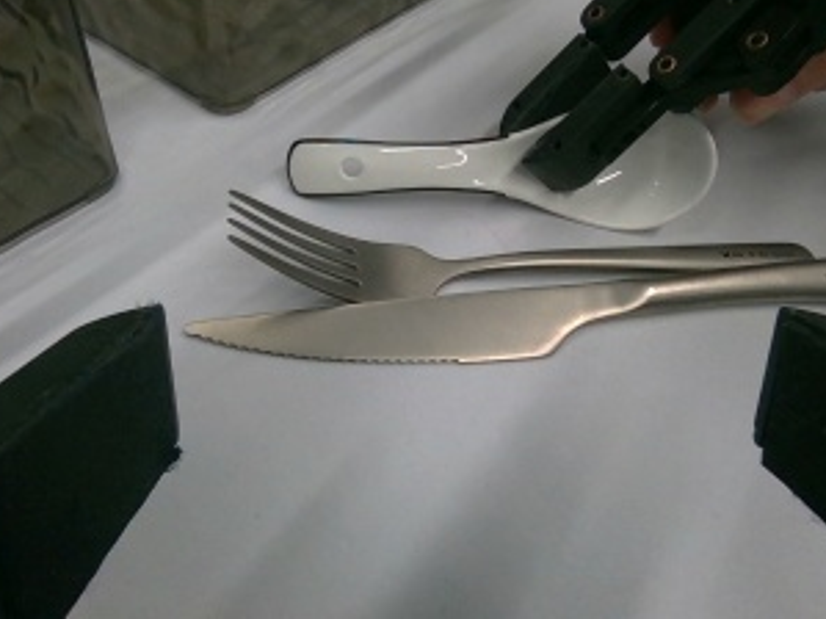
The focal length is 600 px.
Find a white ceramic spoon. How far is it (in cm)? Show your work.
Pixel: (487, 169)
Edge pixels: (288, 172), (714, 172)
Span in the image = 714 − 288 = 426 px
Real span ≈ 14.4 cm
Distance from the camera = focal length × real span / span in the image = 600 × 14.4 / 426 = 20.3 cm
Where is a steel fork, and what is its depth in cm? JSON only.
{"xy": [435, 269], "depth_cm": 17.9}
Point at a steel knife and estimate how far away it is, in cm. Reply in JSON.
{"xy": [517, 319], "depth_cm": 17.3}
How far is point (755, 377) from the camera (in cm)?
17.5
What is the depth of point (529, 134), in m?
0.20
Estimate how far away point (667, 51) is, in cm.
16.6
